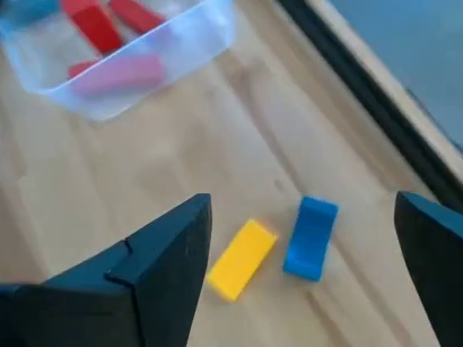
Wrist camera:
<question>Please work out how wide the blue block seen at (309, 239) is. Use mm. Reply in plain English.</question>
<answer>roughly 32 millimetres</answer>
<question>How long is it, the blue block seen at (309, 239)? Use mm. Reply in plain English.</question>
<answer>Somewhere around 62 millimetres.</answer>
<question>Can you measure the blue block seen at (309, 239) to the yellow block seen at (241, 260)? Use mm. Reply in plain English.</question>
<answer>59 millimetres</answer>
